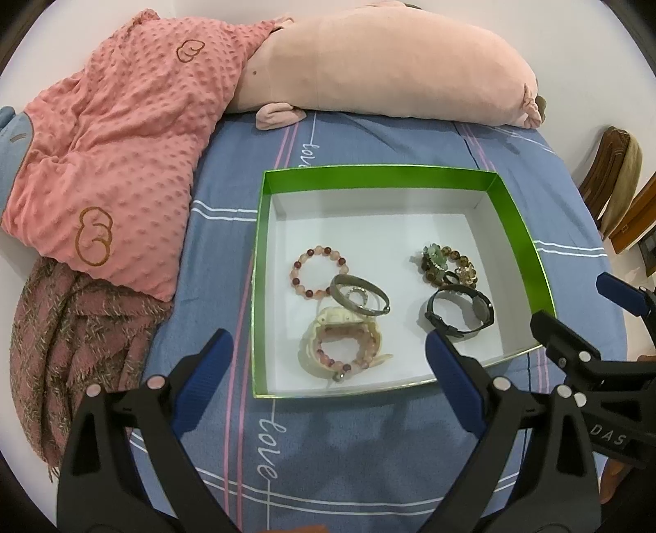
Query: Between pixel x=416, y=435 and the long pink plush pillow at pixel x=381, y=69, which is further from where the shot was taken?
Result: long pink plush pillow at pixel x=381, y=69
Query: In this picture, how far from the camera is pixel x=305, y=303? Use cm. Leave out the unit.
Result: 24.3
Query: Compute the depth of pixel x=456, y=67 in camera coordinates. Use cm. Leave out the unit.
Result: 27.7
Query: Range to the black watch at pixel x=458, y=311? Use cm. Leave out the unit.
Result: 23.6
